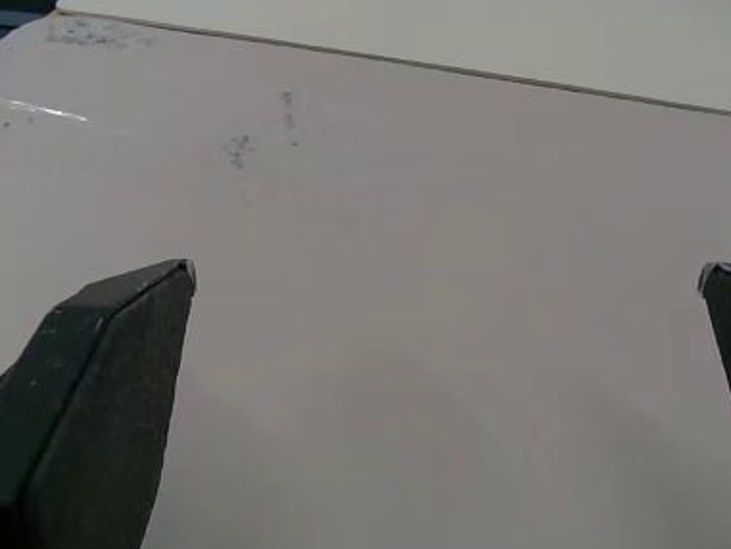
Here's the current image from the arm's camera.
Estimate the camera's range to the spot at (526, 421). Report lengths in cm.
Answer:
Roughly 13.2 centimetres from the viewpoint.
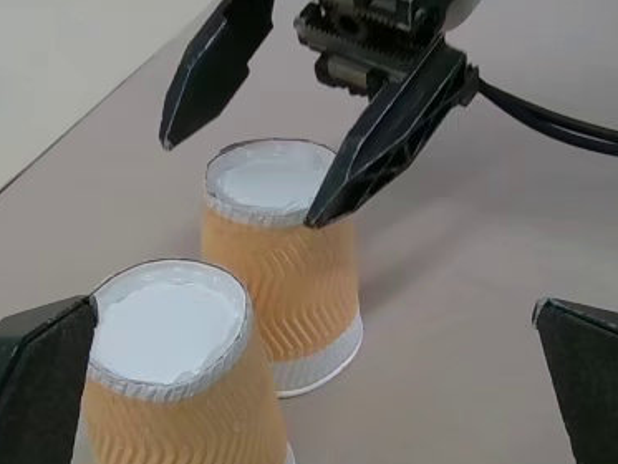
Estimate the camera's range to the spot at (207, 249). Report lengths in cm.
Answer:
Roughly 23.3 centimetres from the viewpoint.
